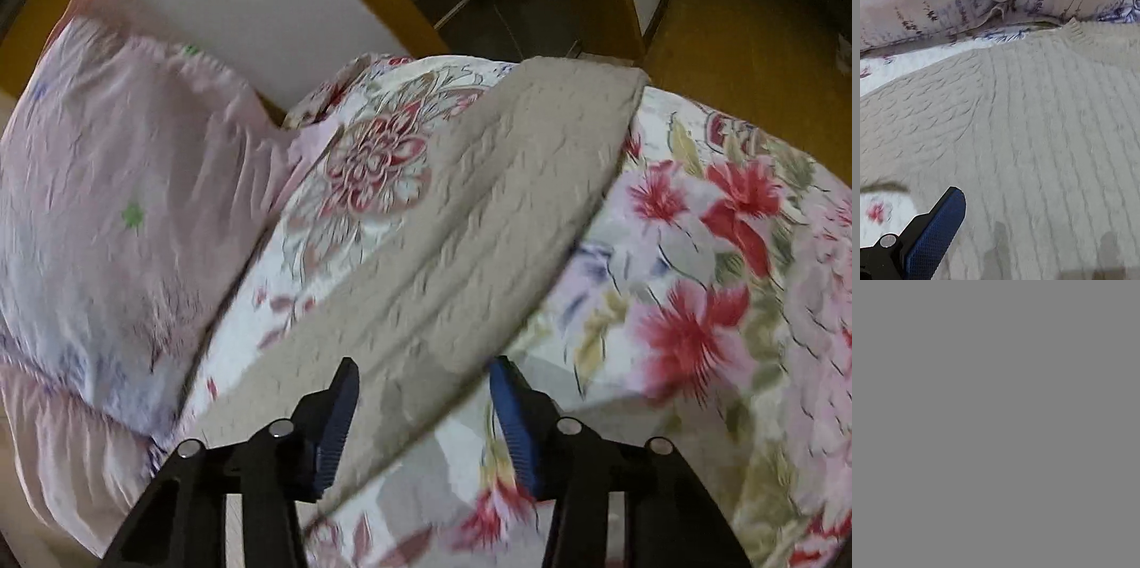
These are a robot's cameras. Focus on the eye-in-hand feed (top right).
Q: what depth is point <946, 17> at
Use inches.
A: 11.2 in
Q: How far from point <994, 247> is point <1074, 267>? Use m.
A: 0.054 m
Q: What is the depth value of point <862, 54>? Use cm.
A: 33.6 cm
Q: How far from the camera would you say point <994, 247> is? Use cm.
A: 15.5 cm
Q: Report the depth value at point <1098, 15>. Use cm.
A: 27.2 cm
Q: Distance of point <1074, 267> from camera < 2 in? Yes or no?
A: no
